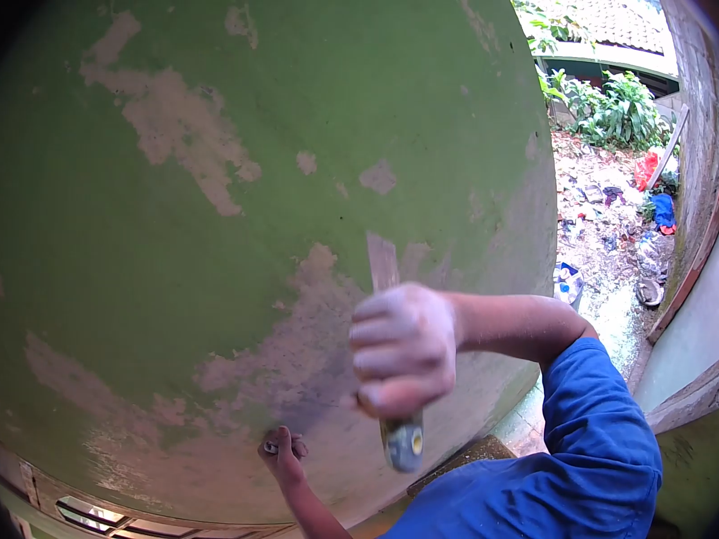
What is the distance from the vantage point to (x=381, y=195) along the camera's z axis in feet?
0.93

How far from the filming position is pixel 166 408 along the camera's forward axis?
259 millimetres

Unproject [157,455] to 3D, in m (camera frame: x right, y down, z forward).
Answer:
(-0.330, 0.294, 0.276)

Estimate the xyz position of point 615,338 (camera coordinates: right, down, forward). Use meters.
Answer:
(1.730, 0.432, 1.206)

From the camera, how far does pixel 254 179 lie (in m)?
0.21

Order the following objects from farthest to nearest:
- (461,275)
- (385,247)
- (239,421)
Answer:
(461,275), (239,421), (385,247)

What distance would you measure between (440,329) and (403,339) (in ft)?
0.09

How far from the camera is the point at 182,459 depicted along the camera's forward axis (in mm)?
306

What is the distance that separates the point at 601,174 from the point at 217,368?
3516mm

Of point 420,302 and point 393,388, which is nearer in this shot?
point 393,388

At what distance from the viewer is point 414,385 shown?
15.2 cm

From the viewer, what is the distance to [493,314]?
23.0 cm

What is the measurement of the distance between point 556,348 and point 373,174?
0.28 m

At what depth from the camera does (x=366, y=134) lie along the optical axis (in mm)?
243

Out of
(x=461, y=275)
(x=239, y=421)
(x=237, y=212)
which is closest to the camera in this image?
(x=237, y=212)

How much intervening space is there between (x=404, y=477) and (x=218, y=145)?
1.24 meters

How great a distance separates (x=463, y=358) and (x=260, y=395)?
0.45m

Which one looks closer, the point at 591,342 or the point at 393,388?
the point at 393,388

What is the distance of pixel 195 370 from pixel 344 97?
0.33m

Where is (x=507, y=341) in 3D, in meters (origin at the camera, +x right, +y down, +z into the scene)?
(0.144, 0.069, 0.234)

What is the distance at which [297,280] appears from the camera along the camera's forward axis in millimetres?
282

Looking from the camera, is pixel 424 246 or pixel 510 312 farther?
pixel 424 246

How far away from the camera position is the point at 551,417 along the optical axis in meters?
0.21
